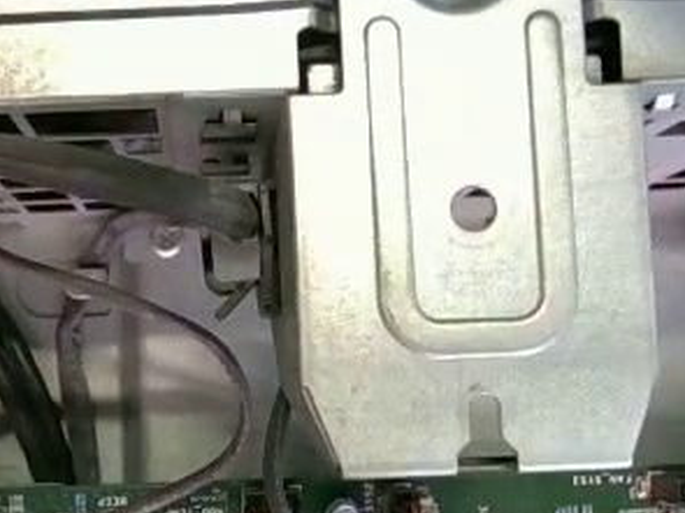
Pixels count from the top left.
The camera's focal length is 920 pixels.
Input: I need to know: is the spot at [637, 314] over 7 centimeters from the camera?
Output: yes
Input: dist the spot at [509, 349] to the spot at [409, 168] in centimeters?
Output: 2.8 centimeters
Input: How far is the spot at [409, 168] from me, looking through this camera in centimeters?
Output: 12.9 centimeters
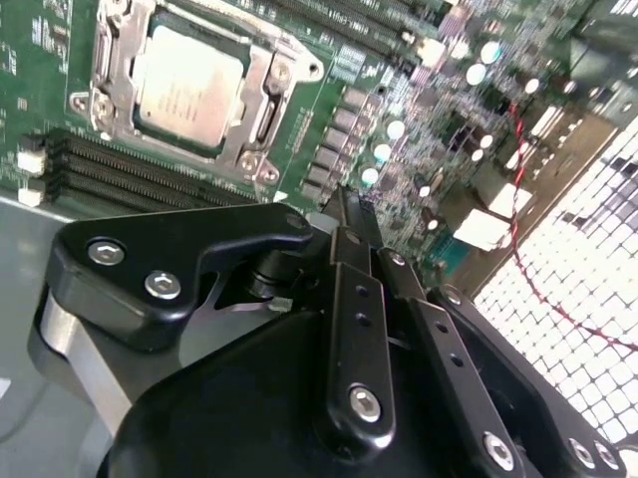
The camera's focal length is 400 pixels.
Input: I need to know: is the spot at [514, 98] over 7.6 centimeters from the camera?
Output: yes
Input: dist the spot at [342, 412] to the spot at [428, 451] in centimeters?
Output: 2.1 centimeters
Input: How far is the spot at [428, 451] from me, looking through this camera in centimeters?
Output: 6.8 centimeters
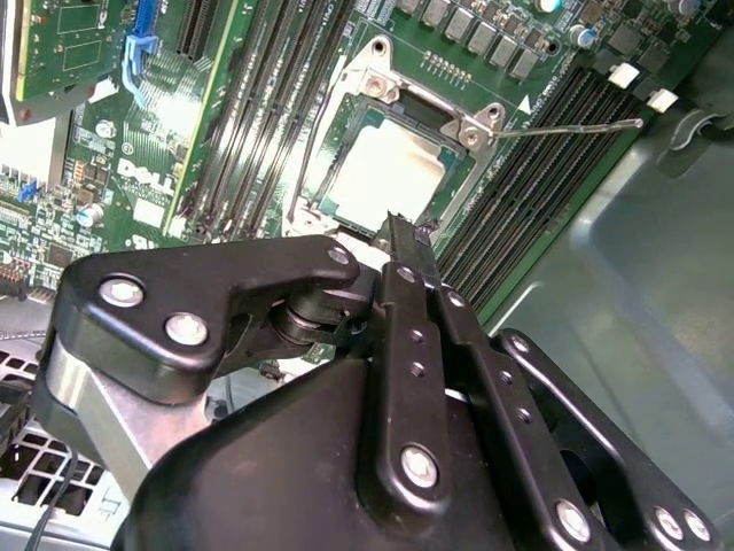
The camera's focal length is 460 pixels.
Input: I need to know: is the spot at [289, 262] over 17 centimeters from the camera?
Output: no
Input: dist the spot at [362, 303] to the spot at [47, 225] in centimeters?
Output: 19.5 centimeters
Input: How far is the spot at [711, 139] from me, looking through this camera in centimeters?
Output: 17.2 centimeters
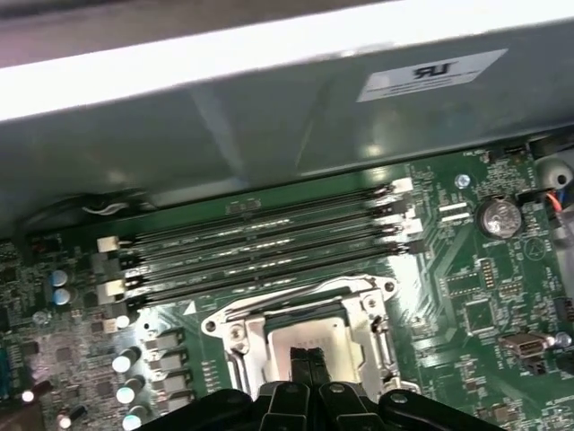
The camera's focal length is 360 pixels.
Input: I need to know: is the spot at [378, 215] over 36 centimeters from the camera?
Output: no
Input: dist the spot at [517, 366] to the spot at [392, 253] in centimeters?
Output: 9.2 centimeters
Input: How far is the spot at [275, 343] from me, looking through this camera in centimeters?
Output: 17.4 centimeters
